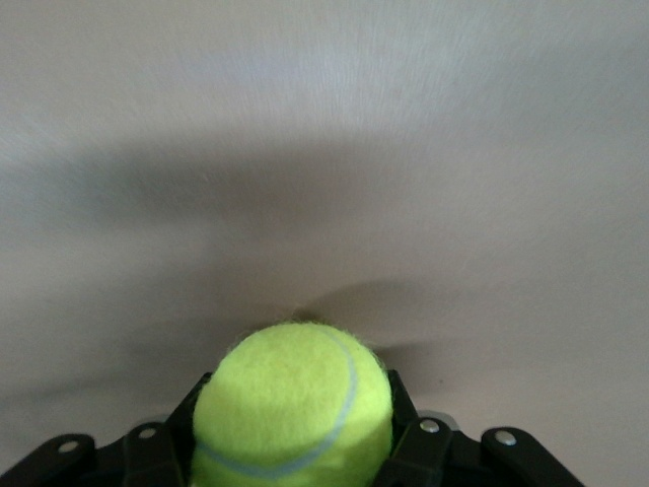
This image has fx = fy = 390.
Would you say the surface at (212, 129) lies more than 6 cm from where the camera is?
yes
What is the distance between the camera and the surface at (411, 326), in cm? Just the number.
15.7
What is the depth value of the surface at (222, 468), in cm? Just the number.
10.9
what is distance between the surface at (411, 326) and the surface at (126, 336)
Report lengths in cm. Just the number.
11.3
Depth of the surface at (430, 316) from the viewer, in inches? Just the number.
6.2
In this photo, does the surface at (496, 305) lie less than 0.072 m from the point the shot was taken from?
no
